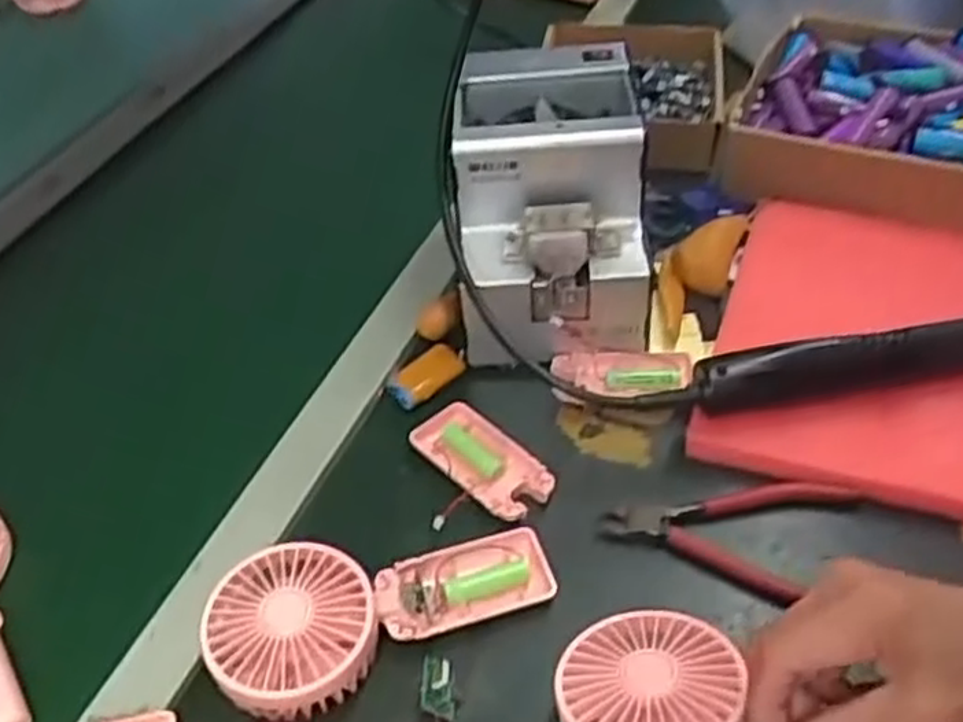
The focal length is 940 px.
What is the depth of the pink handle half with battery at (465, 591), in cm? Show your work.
Edges: (376, 611), (547, 559)
Actual size: about 10.0 cm
Size in the image = sqrt((547 - 376)^2 + (611 - 559)^2) = 179 px
Depth = focal length * actual size / size in the image = 940 * 10.0 / 179 = 52.5 cm
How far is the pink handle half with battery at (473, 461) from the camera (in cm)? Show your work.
Edges: (434, 414), (544, 503)
Actual size: about 9.0 cm
Size in the image = sqrt((544 - 434)^2 + (503 - 414)^2) = 141 px
Depth = focal length * actual size / size in the image = 940 * 9.0 / 141 = 60.0 cm
